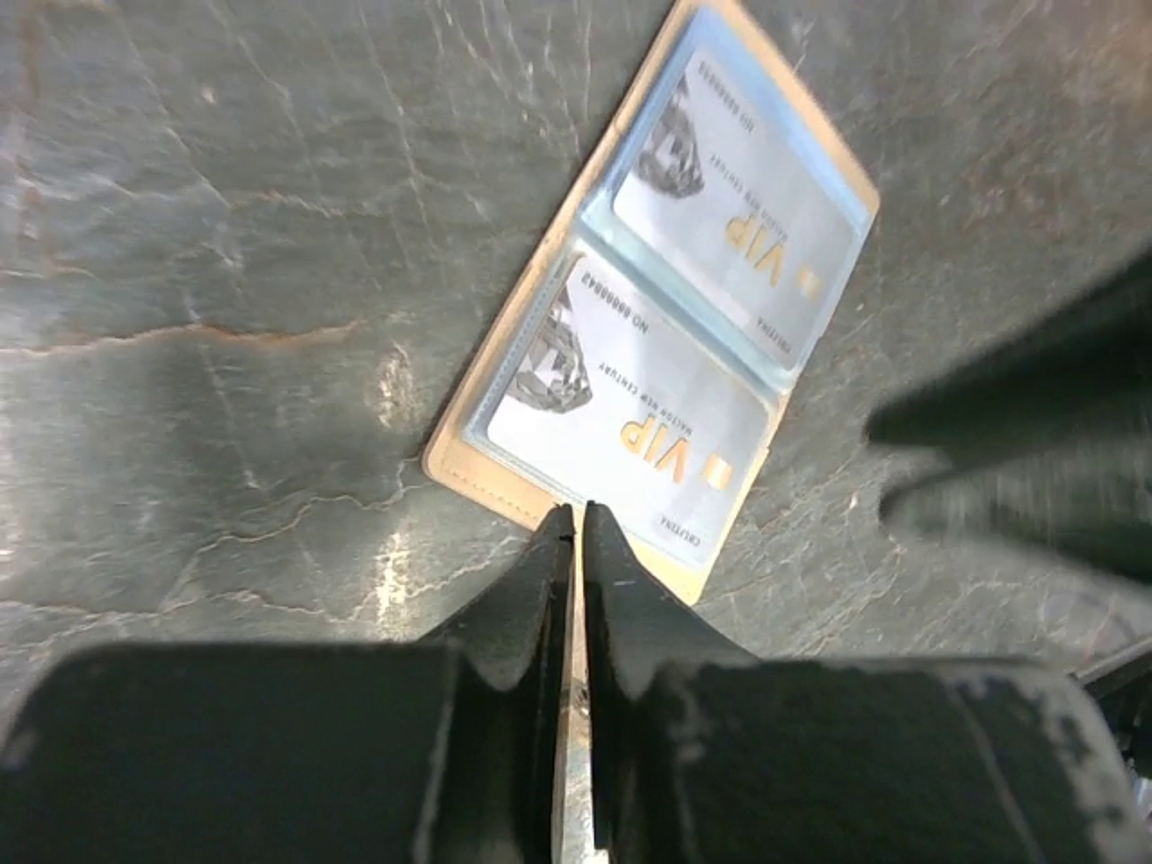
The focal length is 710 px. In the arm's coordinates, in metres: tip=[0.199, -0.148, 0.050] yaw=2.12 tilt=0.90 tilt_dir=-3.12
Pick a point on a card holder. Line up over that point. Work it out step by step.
Card holder: pixel (472, 465)
Going straight down, the gripper lands at: (493, 494)
Gap right in the image ≈ -0.006 m
Gap up in the image ≈ 0.008 m
Image right, in the arm's axes = (cos(yaw), sin(yaw)) = (cos(2.12), sin(2.12)) = (-0.522, 0.853)
Image up, in the arm's axes = (-sin(yaw), cos(yaw)) = (-0.853, -0.522)
Move = gap right × image right + gap up × image up = -0.006 × (-0.522, 0.853) + 0.008 × (-0.853, -0.522) = (-0.004, -0.009) m
Target = tip + move = (0.199, -0.148) + (-0.004, -0.009) = (0.195, -0.157) m
Length of the move = √((-0.004)² + (-0.009)²) = 0.010 m
Lined up already (within 0.02 m)? 0.010 < 0.02, so yes
